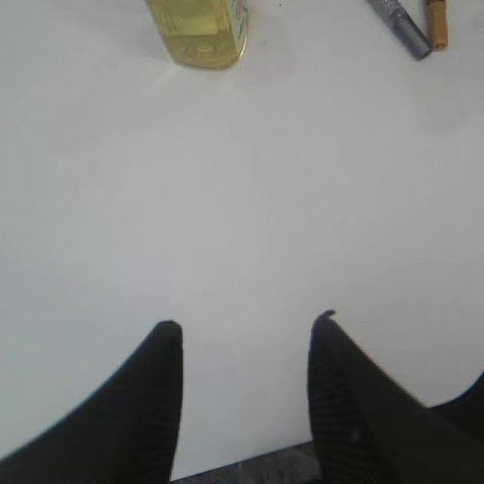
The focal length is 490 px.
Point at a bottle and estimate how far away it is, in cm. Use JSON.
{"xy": [200, 30], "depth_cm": 34.9}
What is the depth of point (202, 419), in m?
0.348
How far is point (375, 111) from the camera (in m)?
0.372
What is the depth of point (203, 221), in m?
0.371
